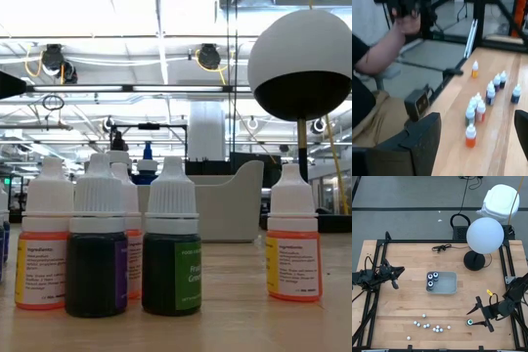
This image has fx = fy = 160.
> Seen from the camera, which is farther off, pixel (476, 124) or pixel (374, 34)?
pixel (374, 34)
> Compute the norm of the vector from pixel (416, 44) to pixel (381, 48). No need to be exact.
2.33 meters
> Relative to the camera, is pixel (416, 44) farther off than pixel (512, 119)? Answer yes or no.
yes
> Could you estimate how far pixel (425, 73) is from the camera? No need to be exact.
2.09 meters
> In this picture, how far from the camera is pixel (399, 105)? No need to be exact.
0.73 meters
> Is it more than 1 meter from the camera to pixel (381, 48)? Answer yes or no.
no
